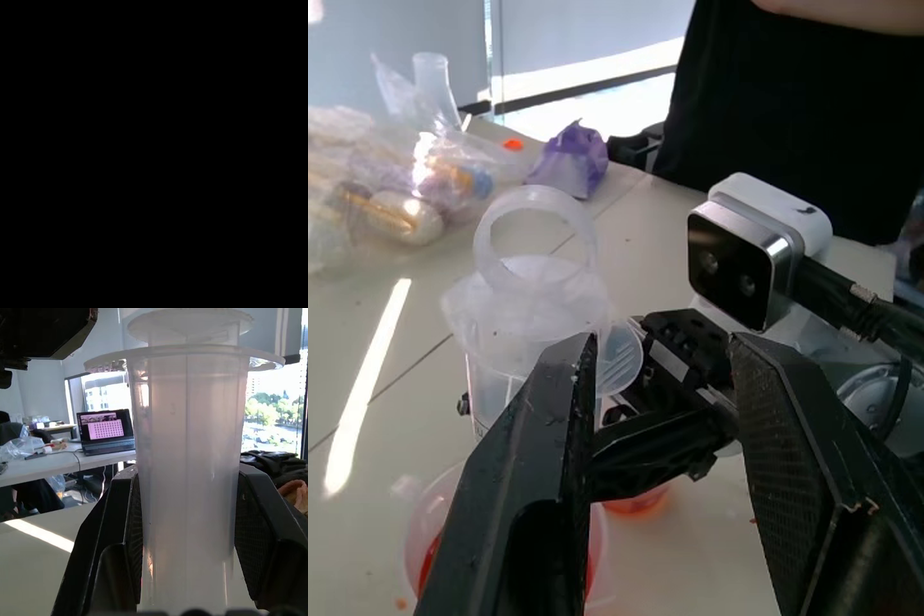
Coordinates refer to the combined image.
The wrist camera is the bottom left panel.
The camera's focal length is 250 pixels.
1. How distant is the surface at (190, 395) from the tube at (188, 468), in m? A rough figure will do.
About 0.02 m.
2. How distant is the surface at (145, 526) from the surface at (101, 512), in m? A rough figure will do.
About 0.02 m.
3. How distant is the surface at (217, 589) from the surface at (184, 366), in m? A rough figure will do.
About 0.08 m.
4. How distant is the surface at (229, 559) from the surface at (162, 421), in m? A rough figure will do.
About 0.05 m.
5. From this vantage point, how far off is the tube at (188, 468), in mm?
About 75 mm.
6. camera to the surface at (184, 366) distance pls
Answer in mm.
About 67 mm.
